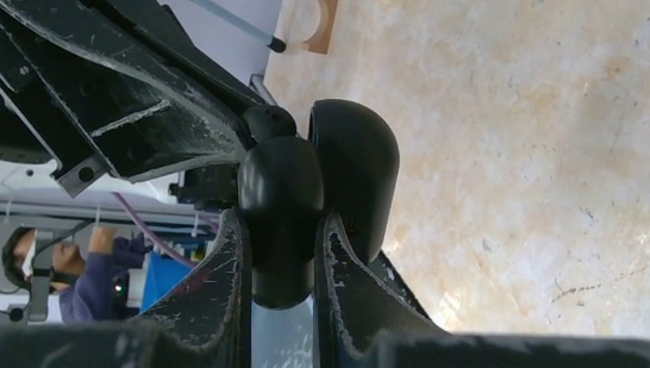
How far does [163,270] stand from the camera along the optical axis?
2.972ft

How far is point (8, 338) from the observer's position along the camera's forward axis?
0.110 ft

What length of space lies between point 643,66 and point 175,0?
680 millimetres

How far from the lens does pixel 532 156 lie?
12.26 inches

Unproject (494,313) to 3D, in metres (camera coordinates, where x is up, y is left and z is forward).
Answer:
(-0.081, -0.106, 0.332)

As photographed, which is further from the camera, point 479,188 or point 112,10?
point 479,188

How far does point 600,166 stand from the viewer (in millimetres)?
270

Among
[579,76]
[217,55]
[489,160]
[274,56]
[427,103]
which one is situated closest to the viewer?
[579,76]

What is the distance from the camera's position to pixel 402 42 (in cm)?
45.2

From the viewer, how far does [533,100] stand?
314 mm

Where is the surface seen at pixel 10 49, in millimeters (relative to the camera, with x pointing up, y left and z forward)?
(48, 112, 175)

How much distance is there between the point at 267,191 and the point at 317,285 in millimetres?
40

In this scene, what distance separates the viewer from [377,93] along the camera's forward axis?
48.6cm

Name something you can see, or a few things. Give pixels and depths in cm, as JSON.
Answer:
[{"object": "open black charging case", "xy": [280, 184], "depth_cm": 12.5}]

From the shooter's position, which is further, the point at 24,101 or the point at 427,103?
the point at 427,103

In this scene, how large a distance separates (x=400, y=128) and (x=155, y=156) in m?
0.283

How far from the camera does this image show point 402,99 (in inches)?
17.54

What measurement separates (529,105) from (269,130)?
22.3 centimetres
